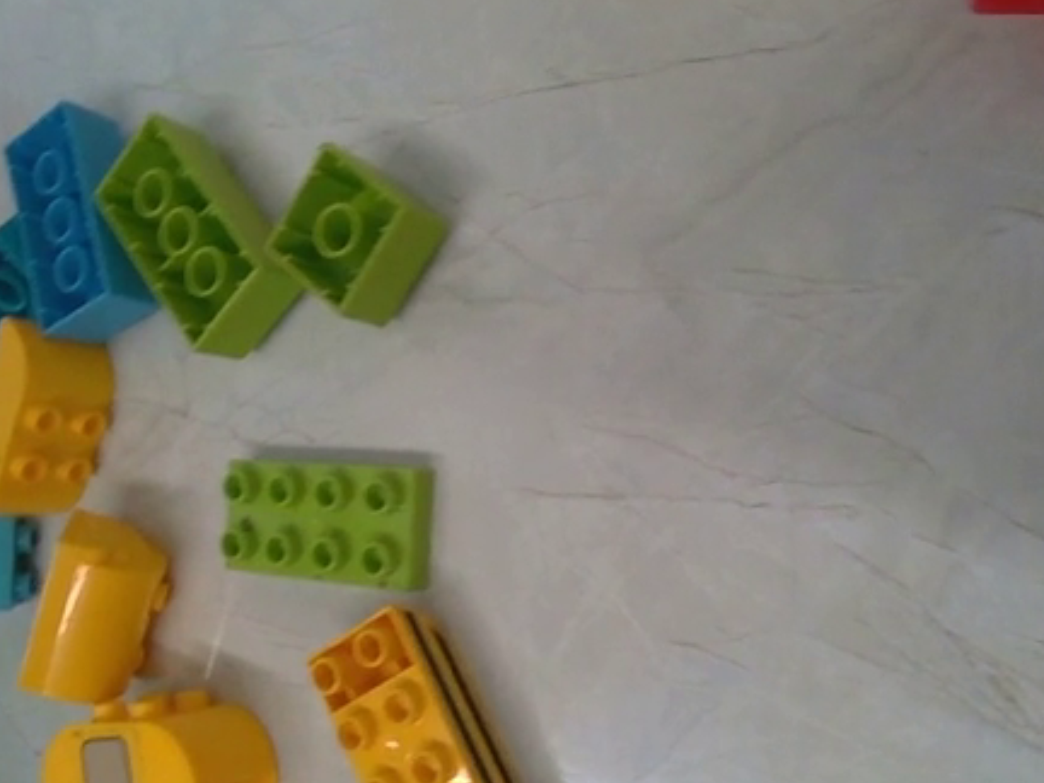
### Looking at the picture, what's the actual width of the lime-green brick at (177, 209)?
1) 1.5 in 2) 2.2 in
1

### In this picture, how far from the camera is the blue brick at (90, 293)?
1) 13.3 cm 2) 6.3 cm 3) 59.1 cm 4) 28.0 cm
4

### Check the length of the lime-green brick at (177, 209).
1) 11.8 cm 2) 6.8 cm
2

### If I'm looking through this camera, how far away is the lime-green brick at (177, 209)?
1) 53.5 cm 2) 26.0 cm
2

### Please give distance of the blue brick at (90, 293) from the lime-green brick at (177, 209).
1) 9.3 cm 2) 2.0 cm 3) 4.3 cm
3

